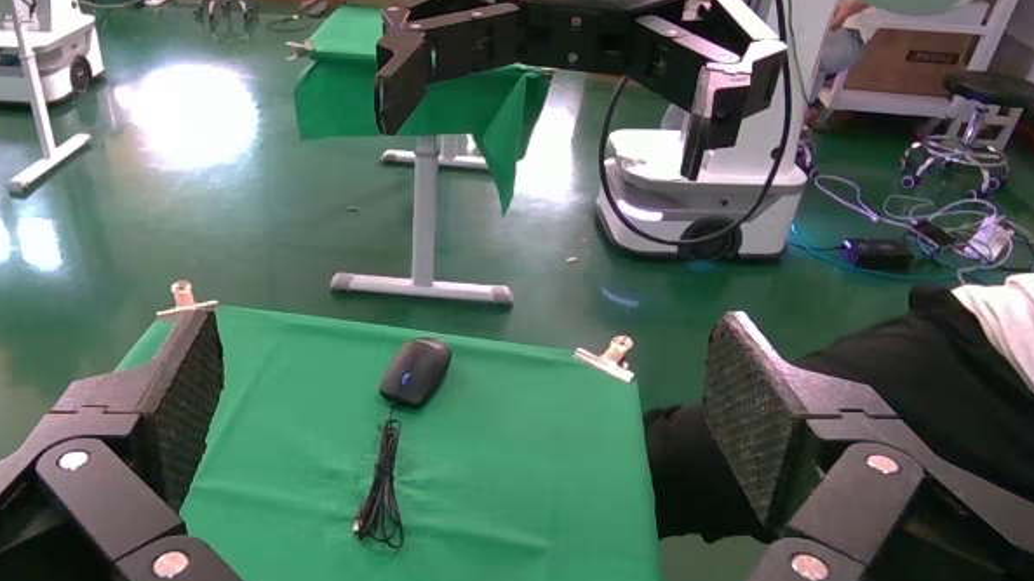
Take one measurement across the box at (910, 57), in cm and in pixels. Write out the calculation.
True size ≈ 27.8 cm
Edge pixels: (907, 92), (913, 31)
Size in the image = √((913 - 907)² + (92 - 31)²) = 61 px
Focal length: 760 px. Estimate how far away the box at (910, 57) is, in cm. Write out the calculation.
Depth = focal length · true size / size in the image = 760 · 27.8 / 61 = 346.4 cm
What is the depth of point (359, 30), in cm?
191.6
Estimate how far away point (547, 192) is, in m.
3.004
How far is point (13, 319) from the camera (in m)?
2.297
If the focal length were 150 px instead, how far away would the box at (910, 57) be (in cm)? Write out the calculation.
Depth = focal length · true size / size in the image = 150 · 27.8 / 61 = 68.4 cm
